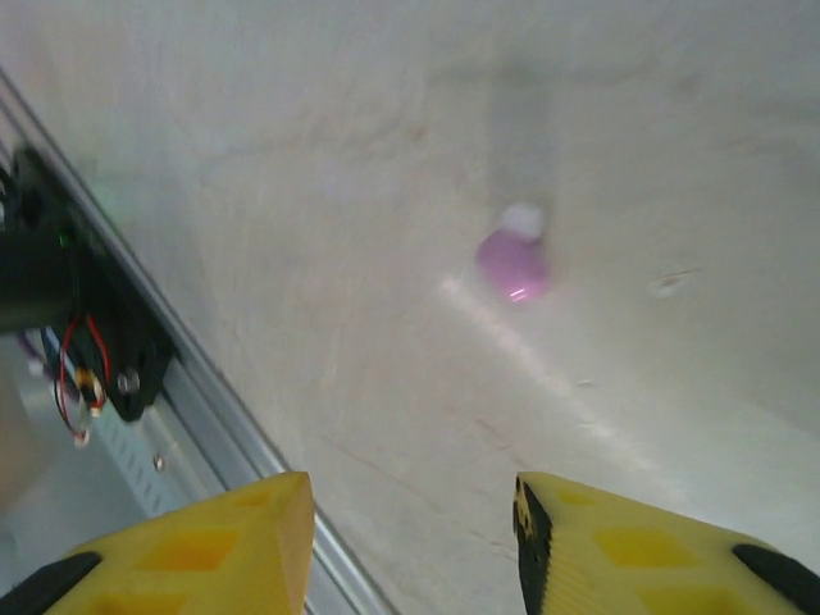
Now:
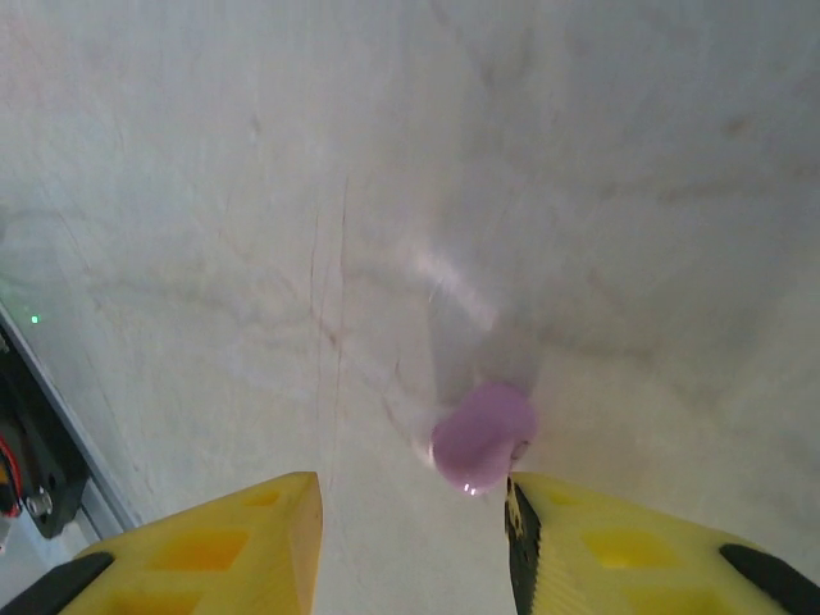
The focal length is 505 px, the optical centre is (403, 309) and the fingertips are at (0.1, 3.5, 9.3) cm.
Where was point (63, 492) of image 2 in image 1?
[151, 368]
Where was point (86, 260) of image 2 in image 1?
[196, 146]
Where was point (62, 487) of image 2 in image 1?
[151, 361]
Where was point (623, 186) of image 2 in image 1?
out of view
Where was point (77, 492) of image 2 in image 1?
[161, 372]
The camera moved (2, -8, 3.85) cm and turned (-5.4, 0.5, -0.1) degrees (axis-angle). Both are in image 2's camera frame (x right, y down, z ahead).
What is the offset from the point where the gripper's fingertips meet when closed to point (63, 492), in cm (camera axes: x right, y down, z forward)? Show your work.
Match in image 1: (151, 368)
Lens distortion: small
Without the rotation = (151, 368) rotated by (5.4, -0.5, 0.1) degrees = (147, 320)
Shift in y = 320 - 492 = -172 px
Pixels from centre = 320 - 309 = 11 px
Depth = (focal length * move down - pixels from centre * move ahead) / shift = (505 * (-8) - 11 * 3.85) / (-172) = (-4040 - 42.35) / (-172) = -4082.35 / (-172) = 23.7 cm
Right of the camera: about -16.2 cm
Down from the camera: about 8.7 cm
From the fingertips = (right, down, depth) - fingertips = (-16.2, 8.7, 23.7) - (0.1, 3.5, 9.3) = (-16.3, 5.2, 14.4) cm
If I closed now, would that point be between the fingertips? no
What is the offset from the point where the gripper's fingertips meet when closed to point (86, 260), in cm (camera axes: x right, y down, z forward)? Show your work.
Match in image 1: (196, 146)
Lens distortion: small
Without the rotation = (196, 146) rotated by (5.4, -0.5, 0.1) degrees = (184, 91)
Shift in y = 91 - 260 = -169 px
Pixels from centre = 91 - 309 = -218 px
Depth = (focal length * move down - pixels from centre * move ahead) / shift = (505 * (-8) - (-218) * 3.85) / (-169) = (-4040 - (-839.3)) / (-169) = -3200.7 / (-169) = 18.9 cm
Right of the camera = (x - centre x) * depth / focal length = (86 - 403) * 18.9 / 505 = -11.9 cm
Down from the camera = (y - centre y) * depth / focal length = (260 - 309) * 18.9 / 505 = -1.8 cm
From the fingertips = (right, down, depth) - fingertips = (-11.9, -1.8, 18.9) - (0.1, 3.5, 9.3) = (-12.0, -5.3, 9.6) cm
If I closed now, would that point be between the fingertips? no
